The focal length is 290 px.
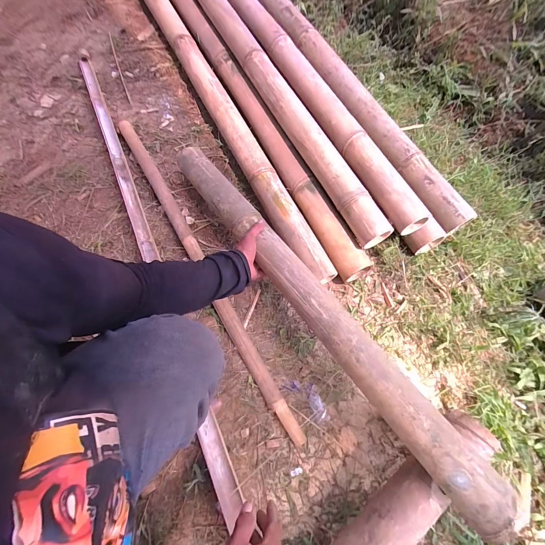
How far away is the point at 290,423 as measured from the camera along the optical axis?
0.61 m

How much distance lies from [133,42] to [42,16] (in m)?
0.45

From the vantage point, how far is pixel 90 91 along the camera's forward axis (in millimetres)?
1003

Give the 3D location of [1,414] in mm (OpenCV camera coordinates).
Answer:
(-163, 85, 172)

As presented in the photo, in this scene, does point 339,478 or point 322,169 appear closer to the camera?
point 339,478

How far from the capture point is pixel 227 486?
0.55 metres

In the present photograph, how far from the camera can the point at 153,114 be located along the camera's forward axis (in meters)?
1.00

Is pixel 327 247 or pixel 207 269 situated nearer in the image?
pixel 207 269

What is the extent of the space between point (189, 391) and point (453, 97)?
4.256 feet

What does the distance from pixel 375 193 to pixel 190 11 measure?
1131mm

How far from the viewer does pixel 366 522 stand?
1.570 ft

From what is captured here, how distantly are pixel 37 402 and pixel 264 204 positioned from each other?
67.5 cm

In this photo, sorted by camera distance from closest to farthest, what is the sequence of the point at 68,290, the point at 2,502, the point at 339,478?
the point at 2,502 → the point at 68,290 → the point at 339,478

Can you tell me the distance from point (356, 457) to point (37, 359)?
2.066 feet

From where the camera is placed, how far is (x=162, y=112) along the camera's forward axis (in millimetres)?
1003

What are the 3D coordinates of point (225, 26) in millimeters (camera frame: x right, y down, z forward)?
(-165, -857, 994)

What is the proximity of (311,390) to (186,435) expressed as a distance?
14.91 inches

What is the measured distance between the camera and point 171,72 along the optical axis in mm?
1080

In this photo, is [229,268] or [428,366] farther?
[428,366]

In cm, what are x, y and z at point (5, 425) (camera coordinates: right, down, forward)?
(-16.2, 9.3, 17.4)

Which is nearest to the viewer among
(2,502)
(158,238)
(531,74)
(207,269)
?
(2,502)

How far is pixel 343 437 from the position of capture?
62.3cm

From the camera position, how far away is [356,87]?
3.350ft
